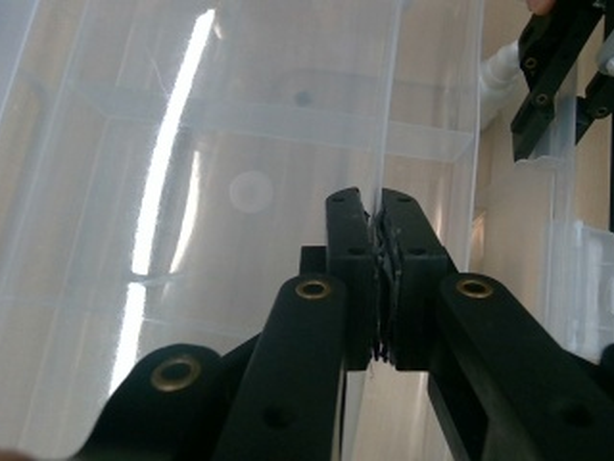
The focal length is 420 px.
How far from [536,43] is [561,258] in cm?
10.1

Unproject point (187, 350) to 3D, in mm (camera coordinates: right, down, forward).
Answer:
(-19, 19, 67)

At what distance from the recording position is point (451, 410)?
7.1 centimetres

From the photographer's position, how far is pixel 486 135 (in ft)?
0.995

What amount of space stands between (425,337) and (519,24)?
0.329 meters

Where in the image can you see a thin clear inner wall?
[382, 116]

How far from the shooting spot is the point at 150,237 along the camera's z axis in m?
0.257

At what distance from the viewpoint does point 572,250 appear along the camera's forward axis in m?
0.188

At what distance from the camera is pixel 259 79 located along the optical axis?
261 millimetres

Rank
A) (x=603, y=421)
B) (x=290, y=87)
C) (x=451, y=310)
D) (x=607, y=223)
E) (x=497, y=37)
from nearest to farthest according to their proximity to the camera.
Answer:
(x=603, y=421) → (x=451, y=310) → (x=290, y=87) → (x=607, y=223) → (x=497, y=37)

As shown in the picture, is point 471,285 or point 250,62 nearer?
point 471,285

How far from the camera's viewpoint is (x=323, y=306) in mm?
75

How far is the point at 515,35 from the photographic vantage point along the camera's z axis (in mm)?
316

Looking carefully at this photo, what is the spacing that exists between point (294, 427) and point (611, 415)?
0.126 feet

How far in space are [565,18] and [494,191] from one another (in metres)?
0.143

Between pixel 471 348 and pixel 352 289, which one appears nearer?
pixel 471 348

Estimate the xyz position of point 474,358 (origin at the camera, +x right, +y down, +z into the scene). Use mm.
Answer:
(25, 19, 61)

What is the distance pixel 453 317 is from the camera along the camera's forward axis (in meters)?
0.070
